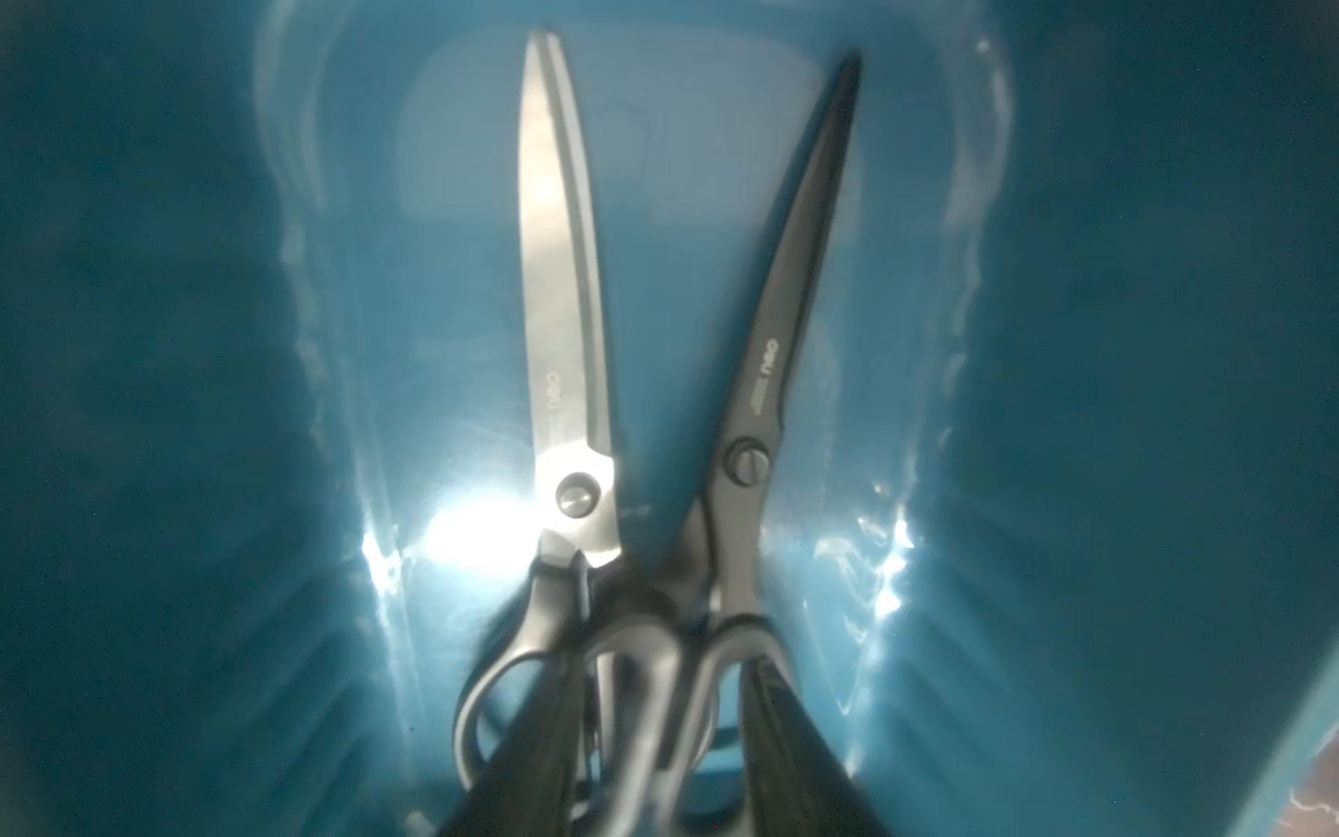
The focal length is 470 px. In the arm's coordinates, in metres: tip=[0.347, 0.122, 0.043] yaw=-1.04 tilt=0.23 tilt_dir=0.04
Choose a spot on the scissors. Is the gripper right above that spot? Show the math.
Scissors: at (602, 614)
Where the gripper would land: (659, 667)
Error right in the picture ≈ -0.012 m
Error up in the picture ≈ 0.009 m
Picture right, in the arm's axes = (cos(yaw), sin(yaw)) = (cos(-1.04), sin(-1.04)) = (0.506, -0.862)
Picture up, in the arm's axes = (-sin(yaw), cos(yaw)) = (0.862, 0.506)
Move = error right * picture right + error up * picture up = -0.012 * (0.506, -0.862) + 0.009 * (0.862, 0.506) = (0.002, 0.015) m
Target = tip + move = (0.347, 0.122) + (0.002, 0.015) = (0.349, 0.137) m
Distance to move = sqrt(0.002^2 + 0.015^2) = 0.015 m
Lined up (within 0.02 m)? 0.015 < 0.02, so yes
